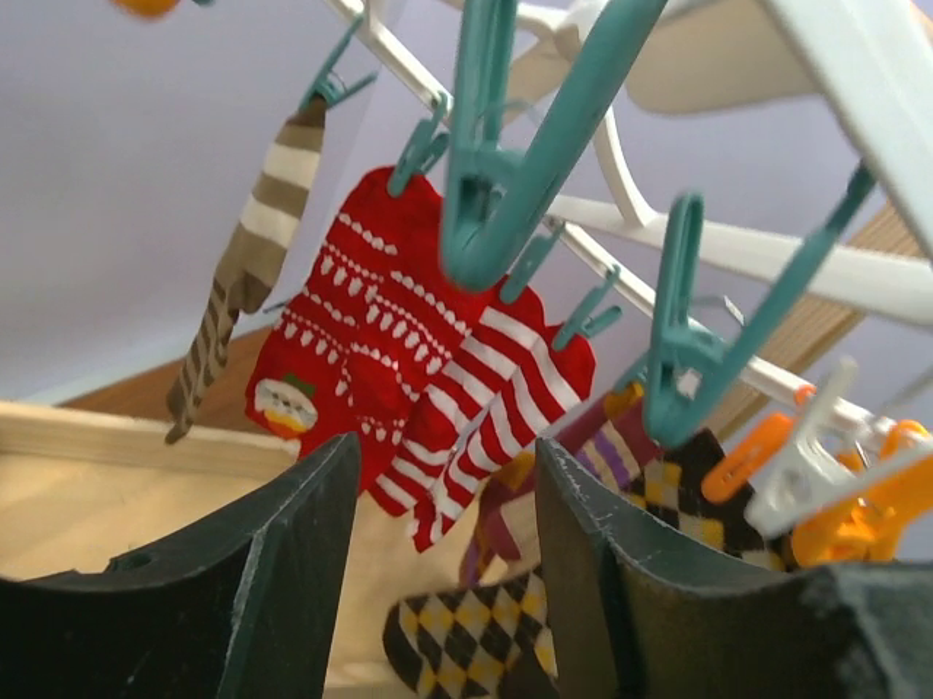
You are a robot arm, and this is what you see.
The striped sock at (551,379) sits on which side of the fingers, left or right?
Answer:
right
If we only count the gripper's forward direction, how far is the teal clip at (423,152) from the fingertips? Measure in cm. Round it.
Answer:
30 cm
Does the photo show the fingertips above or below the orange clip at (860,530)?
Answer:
above
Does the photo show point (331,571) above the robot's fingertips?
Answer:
no
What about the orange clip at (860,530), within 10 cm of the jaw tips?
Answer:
no
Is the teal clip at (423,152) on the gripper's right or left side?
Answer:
left
